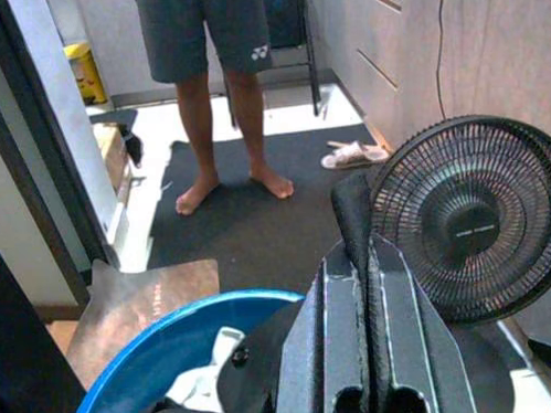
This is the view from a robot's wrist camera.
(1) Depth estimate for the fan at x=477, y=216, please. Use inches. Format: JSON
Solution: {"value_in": 25.7}
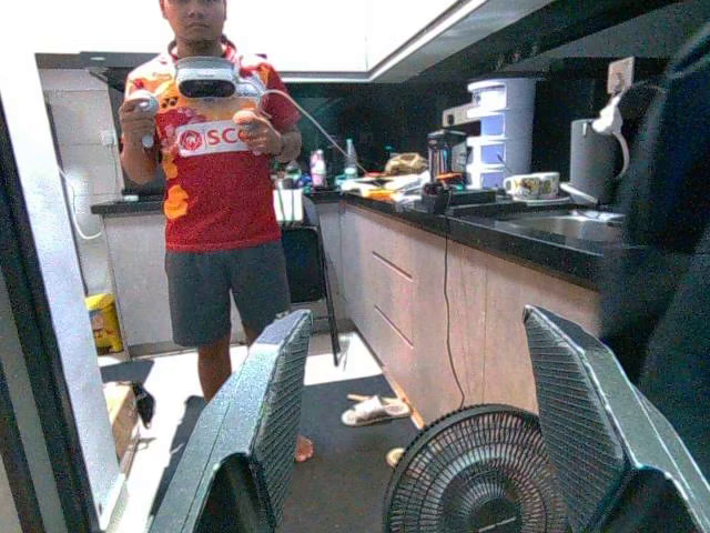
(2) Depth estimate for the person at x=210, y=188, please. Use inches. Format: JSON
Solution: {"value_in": 47.7}
